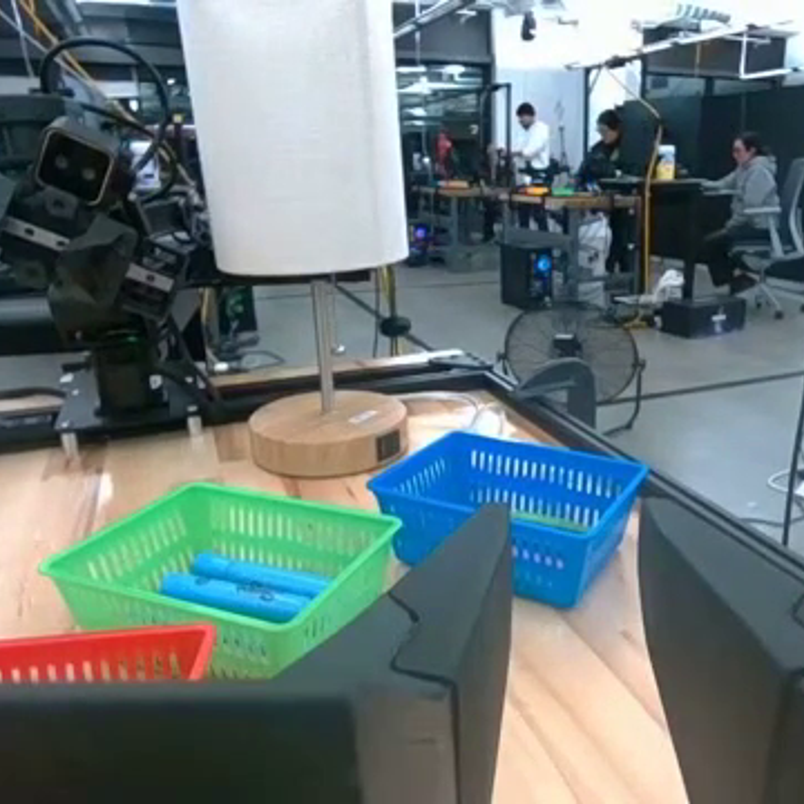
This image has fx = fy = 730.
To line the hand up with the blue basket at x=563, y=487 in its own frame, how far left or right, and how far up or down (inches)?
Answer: Right 1.1in, then down 7.0in.
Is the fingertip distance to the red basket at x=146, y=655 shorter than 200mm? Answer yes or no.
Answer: No.
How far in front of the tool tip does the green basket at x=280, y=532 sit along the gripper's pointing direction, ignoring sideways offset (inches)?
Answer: Approx. 11.4in.
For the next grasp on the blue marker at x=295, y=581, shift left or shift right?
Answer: Left.
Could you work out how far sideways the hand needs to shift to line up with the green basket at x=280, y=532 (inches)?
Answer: Left 5.9in.
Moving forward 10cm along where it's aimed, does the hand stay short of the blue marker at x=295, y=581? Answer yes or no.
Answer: Yes.
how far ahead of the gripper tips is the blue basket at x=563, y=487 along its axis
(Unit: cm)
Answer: Approx. 36.0cm.
